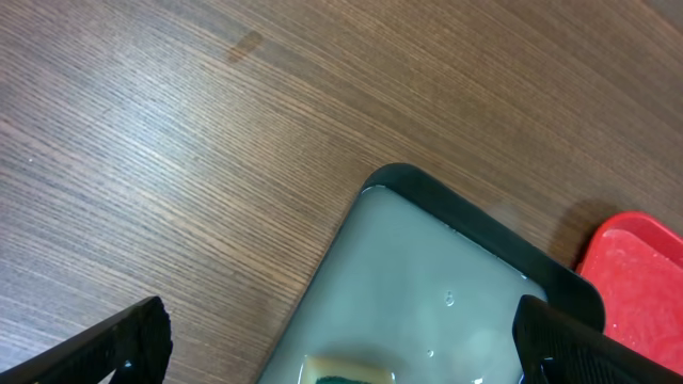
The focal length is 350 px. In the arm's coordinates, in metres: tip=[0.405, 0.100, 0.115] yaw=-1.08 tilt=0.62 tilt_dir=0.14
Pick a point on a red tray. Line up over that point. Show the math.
Red tray: at (632, 266)
Going straight down, the gripper lands at: (291, 269)
Error right in the image ≈ 0.281 m
Error up in the image ≈ -0.002 m
Image right, in the arm's axes = (cos(yaw), sin(yaw)) = (cos(-1.08), sin(-1.08)) = (0.471, -0.882)
Image up, in the arm's axes = (-sin(yaw), cos(yaw)) = (0.882, 0.471)
Move = error right × image right + error up × image up = 0.281 × (0.471, -0.882) + (-0.002) × (0.882, 0.471) = (0.131, -0.249) m
Target = tip + move = (0.405, 0.100) + (0.131, -0.249) = (0.536, -0.149) m
Distance to move = √(0.131² + (-0.249)²) = 0.281 m
Lined up to begin with (within 0.02 m)? 0.281 ≥ 0.02, so no
